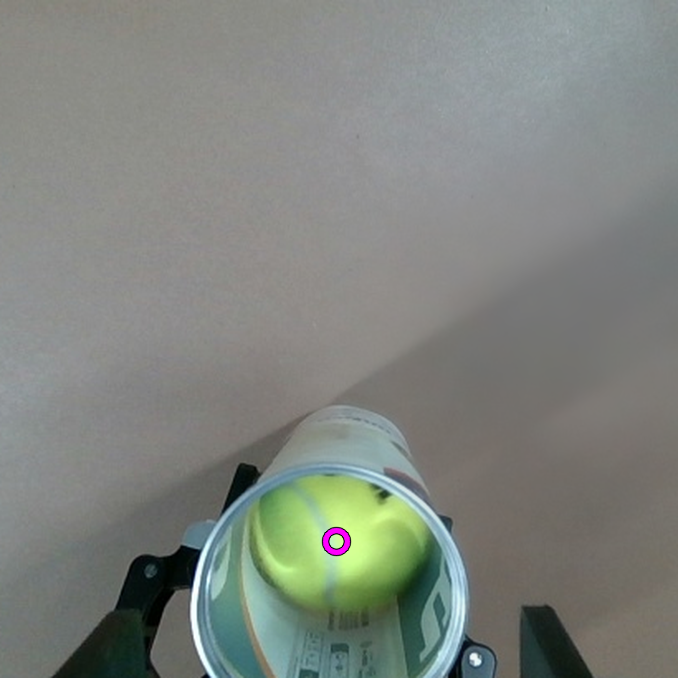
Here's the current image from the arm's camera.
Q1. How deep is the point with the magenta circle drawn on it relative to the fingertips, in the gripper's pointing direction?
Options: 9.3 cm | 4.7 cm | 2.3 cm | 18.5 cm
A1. 4.7 cm

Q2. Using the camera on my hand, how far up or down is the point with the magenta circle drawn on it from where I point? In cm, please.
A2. 0.4 cm up

